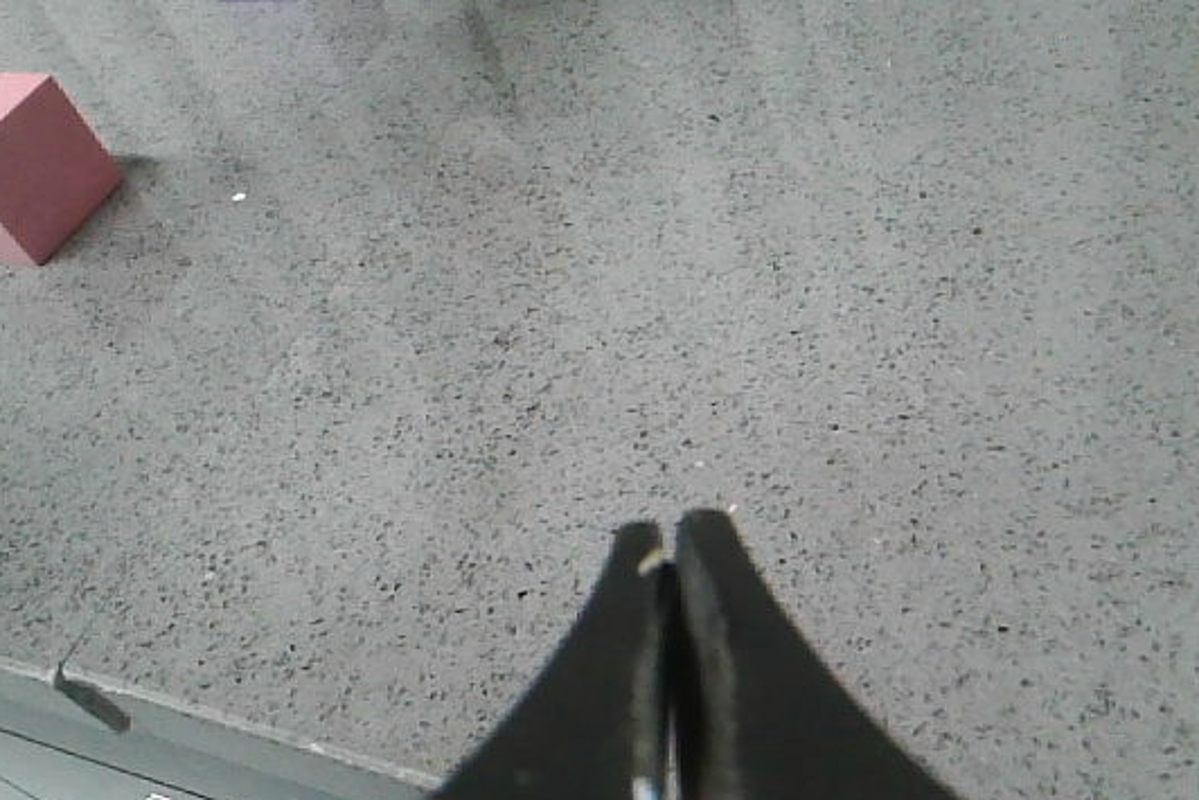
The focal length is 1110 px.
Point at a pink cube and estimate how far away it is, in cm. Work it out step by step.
Pixel: (32, 167)
Opposite edges: (38, 75), (38, 262)
Apparent size = 262 - 75 = 187 px
Physical size ≈ 8.0 cm
Depth = focal length · physical size / apparent size = 1110 · 8.0 / 187 = 47.5 cm
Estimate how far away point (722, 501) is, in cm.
32.6
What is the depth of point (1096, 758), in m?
0.256
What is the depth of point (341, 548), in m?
0.344
